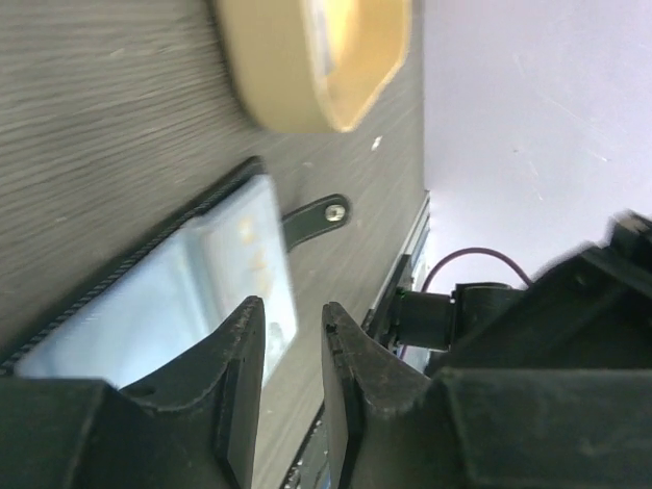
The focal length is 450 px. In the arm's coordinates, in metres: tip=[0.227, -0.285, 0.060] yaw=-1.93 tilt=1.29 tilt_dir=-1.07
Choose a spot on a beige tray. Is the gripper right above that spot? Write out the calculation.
Beige tray: pixel (302, 98)
Spot straight below the gripper: (187, 298)
Gap right in the image ~ 0.038 m
Gap up in the image ~ 0.079 m
Image right, in the arm's axes = (cos(yaw), sin(yaw)) = (cos(-1.93), sin(-1.93)) = (-0.352, -0.936)
Image up, in the arm's axes = (-sin(yaw), cos(yaw)) = (0.936, -0.352)
Move = gap right * image right + gap up * image up = 0.038 * (-0.352, -0.936) + 0.079 * (0.936, -0.352) = (0.061, -0.063) m
Goal = tip + move = (0.227, -0.285) + (0.061, -0.063) = (0.288, -0.348) m
Length of the move = sqrt(0.061**2 + (-0.063)**2) = 0.088 m
Lined up (within 0.02 m)? 0.088 >= 0.02, so no
